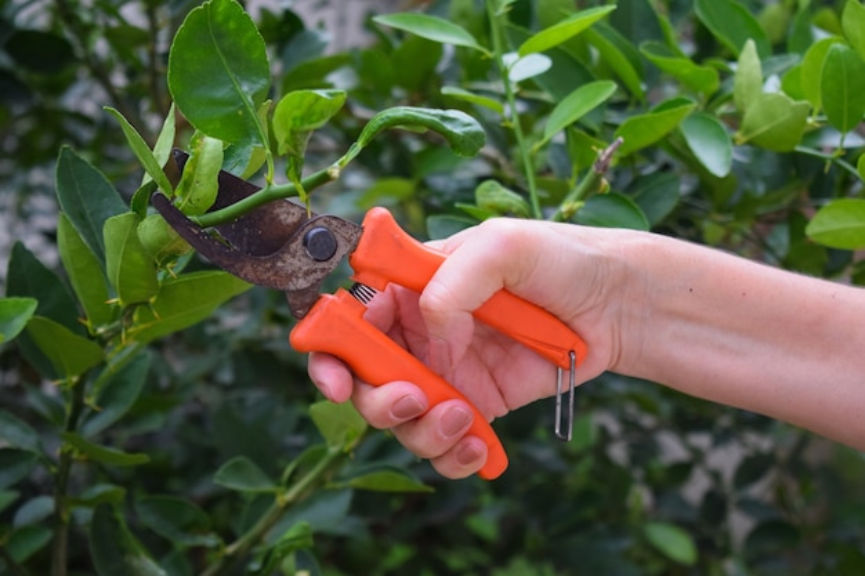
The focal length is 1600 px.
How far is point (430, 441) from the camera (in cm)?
68.5
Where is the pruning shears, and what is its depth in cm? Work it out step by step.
Position in the image: (375, 264)
Edges: (155, 194), (569, 397)
Size in the image = √((569 - 155)² + (397 - 194)²) = 461 px
Actual size ≈ 19.1 cm
Distance from the camera = focal length · actual size / size in the image = 1600 · 19.1 / 461 = 66.3 cm
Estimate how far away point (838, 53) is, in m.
0.712
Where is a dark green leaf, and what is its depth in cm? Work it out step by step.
Position in the image: (184, 303)
Edges: (126, 334), (235, 276)
Size in the image = √((235 - 126)² + (334 - 276)²) = 123 px
Actual size ≈ 5.1 cm
Distance from the camera = focal length · actual size / size in the image = 1600 · 5.1 / 123 = 66.3 cm
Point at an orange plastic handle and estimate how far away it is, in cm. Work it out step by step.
Position in the image: (422, 265)
Edges: (361, 238), (585, 357)
Size in the image = √((585 - 361)² + (357 - 238)²) = 254 px
Actual size ≈ 10.6 cm
Distance from the camera = focal length · actual size / size in the image = 1600 · 10.6 / 254 = 66.8 cm
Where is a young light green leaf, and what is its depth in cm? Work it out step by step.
Position in the image: (426, 120)
Edges: (361, 131), (482, 129)
Size in the image = √((482 - 361)² + (131 - 129)²) = 121 px
Actual size ≈ 4.6 cm
Distance from the camera = focal length · actual size / size in the image = 1600 · 4.6 / 121 = 60.8 cm
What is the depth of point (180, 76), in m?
0.592
